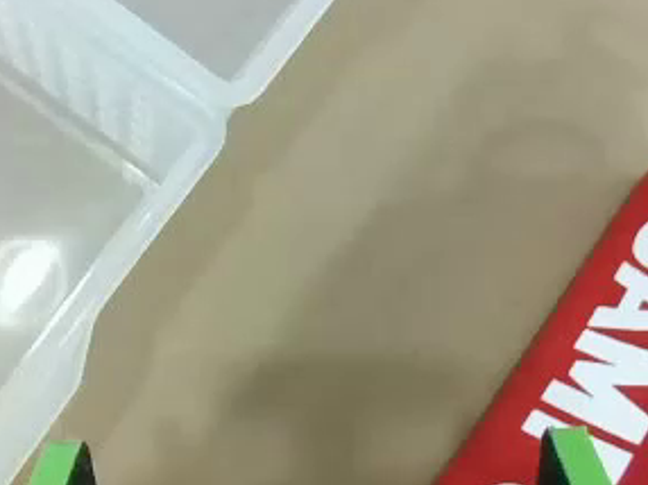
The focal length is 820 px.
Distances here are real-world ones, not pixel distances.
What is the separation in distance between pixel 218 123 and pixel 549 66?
0.496 feet

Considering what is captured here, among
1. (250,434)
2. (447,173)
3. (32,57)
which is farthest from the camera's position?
(447,173)

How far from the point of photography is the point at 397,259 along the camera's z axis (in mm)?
270

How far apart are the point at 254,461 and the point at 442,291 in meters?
0.083

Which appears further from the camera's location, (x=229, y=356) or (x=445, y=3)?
(x=445, y=3)

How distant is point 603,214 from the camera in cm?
28.6

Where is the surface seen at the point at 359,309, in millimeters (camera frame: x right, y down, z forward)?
(11, 22, 266)

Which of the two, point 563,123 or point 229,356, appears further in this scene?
point 563,123

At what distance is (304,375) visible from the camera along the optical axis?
260 mm

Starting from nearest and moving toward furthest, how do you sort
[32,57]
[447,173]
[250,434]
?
[32,57], [250,434], [447,173]

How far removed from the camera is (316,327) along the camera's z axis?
0.862ft

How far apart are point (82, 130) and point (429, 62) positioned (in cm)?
12.0

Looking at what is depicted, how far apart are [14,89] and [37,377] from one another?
11.5 centimetres

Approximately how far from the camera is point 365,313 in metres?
0.266

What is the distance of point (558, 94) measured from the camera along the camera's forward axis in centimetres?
28.8

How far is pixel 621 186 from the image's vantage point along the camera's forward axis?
0.947ft

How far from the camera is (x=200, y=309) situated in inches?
10.11

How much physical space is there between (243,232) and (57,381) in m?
0.098

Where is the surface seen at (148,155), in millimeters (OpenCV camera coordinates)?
(-52, -26, 241)

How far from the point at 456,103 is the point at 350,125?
3.9cm

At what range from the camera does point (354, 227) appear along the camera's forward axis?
0.881 ft

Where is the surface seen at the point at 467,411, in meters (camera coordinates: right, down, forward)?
(0.048, 0.057, 0.268)

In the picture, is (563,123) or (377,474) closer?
(377,474)
